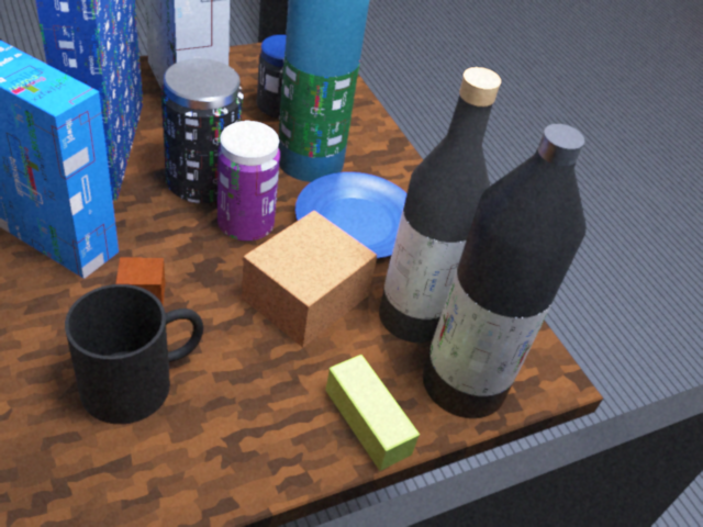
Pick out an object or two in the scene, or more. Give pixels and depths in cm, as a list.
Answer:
- block (371, 412): 69.6 cm
- bottle (508, 278): 61.1 cm
- box (308, 277): 76.4 cm
- jar (197, 124): 82.6 cm

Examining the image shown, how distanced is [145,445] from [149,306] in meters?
0.124

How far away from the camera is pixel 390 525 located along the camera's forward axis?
47.3cm

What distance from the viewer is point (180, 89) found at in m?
0.815

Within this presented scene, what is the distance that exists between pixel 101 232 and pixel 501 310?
424 millimetres

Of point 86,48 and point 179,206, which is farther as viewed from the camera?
point 179,206

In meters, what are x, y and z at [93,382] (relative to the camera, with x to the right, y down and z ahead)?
(-0.220, 0.102, 0.654)

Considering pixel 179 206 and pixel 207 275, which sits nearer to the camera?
pixel 207 275

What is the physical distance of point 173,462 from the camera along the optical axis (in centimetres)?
67.8

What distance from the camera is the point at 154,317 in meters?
0.697

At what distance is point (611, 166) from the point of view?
2.353 m

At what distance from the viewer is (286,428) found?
0.717 metres

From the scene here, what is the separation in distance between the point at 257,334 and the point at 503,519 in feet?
1.101

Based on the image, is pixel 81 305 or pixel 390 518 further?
pixel 81 305

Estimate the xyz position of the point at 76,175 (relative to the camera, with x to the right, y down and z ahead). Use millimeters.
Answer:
(-260, -83, 721)

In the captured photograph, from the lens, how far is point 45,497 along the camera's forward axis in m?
0.641

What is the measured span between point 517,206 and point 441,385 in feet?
0.749

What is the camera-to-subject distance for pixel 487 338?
0.665m
